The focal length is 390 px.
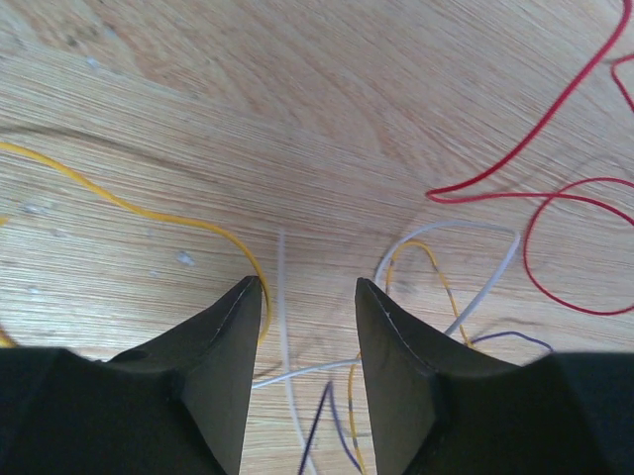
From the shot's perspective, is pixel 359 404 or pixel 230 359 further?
pixel 359 404

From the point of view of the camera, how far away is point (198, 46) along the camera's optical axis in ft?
0.399

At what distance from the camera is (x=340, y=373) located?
0.187m

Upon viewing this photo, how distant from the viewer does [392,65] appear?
0.151 meters

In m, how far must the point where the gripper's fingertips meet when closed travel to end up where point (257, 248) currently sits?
0.023

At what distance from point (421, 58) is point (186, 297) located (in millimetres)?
131

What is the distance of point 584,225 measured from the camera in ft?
0.759

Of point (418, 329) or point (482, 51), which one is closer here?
point (418, 329)

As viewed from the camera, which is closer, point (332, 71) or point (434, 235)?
point (332, 71)

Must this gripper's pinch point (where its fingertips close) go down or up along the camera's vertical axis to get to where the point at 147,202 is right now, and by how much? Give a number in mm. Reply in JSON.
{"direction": "up", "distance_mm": 30}

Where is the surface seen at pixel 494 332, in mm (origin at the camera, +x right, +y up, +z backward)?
(103, -55, -227)

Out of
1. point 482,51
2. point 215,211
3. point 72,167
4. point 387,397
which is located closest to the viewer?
point 387,397

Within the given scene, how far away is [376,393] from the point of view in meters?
0.093

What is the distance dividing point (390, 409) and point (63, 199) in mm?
112

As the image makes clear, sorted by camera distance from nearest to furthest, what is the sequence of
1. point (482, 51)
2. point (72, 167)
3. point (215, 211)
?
point (72, 167) < point (215, 211) < point (482, 51)

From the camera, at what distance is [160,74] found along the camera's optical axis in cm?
12.0

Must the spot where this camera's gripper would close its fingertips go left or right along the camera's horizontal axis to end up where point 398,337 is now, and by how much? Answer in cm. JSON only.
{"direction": "right", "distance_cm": 2.3}

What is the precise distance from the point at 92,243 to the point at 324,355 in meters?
0.107

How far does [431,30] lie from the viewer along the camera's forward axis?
15.3cm

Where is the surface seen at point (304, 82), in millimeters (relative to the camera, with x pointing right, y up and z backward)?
(-5, 56, -139)

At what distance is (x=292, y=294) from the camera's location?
163 millimetres

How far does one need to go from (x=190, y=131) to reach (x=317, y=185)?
51mm

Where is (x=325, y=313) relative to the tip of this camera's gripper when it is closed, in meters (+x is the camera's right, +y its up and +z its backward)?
(0.008, -0.015, -0.024)

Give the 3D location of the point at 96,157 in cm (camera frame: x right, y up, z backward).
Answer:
(-6.9, 2.5, -11.9)

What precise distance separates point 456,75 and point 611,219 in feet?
0.516

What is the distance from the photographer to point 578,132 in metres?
0.205

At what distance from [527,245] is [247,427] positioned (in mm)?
174
